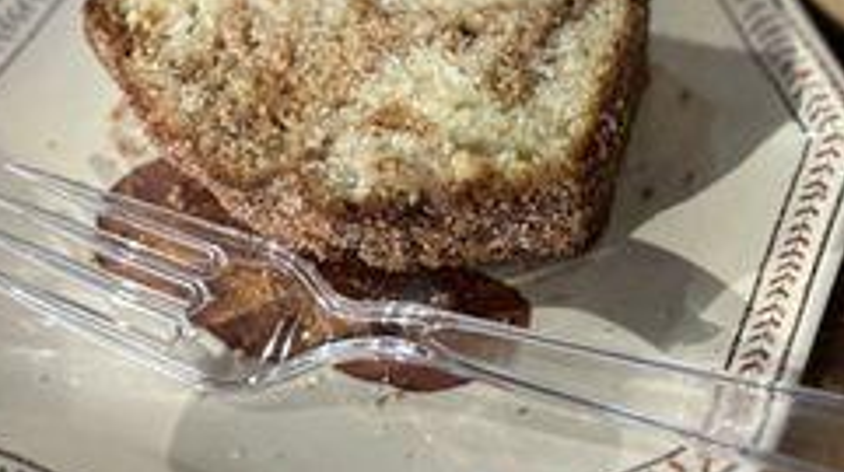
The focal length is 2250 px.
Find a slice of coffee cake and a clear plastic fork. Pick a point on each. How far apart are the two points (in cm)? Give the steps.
Slice of coffee cake: pixel (379, 75), depth ≈ 36.2 cm
Clear plastic fork: pixel (316, 323), depth ≈ 35.0 cm
Offset across the image ≈ 3.9 cm
Depth offset = 36.2 − 35.0 = 1.2 cm
Straight-line distance = √(offset across the image² + depth offset²) = √(3.9² + 1.2²) = 4.1 cm
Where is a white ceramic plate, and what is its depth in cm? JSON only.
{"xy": [334, 445], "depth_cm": 33.9}
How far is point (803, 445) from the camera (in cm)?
33.2
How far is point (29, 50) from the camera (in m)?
0.385
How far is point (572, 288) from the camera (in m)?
0.358
